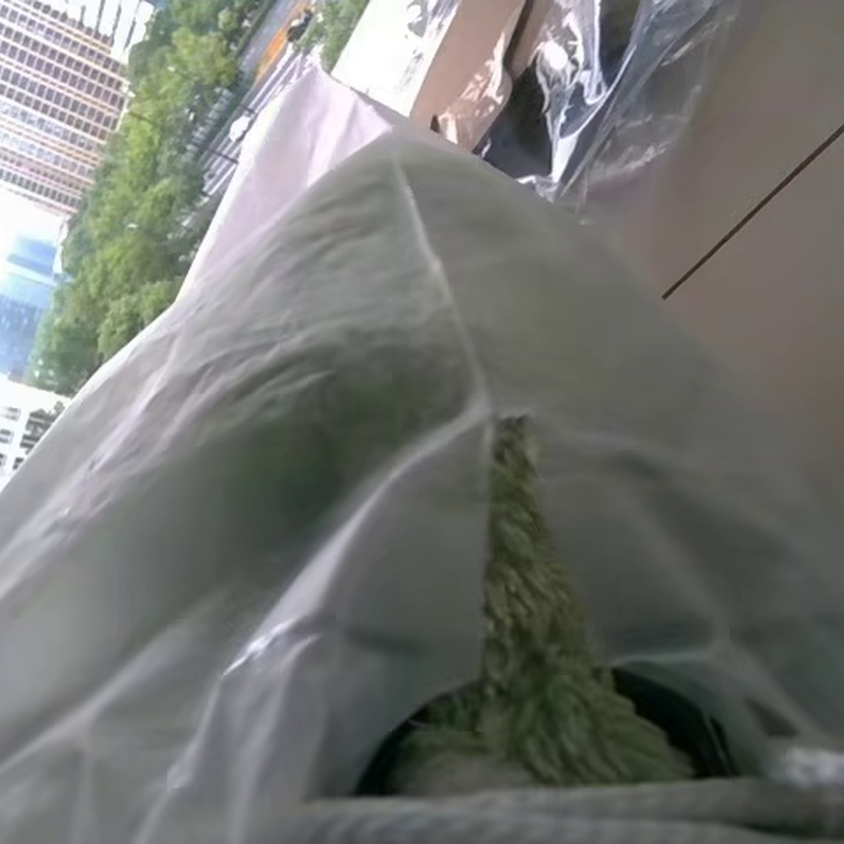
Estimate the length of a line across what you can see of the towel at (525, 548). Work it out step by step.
Physical size ≈ 3.4 cm
Edges: (517, 417), (540, 786)
Apparent size = √((540 − 517)² + (786 − 417)²) = 370 px
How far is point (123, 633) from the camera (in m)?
0.067
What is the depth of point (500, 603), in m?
0.061
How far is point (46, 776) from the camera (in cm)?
6.0
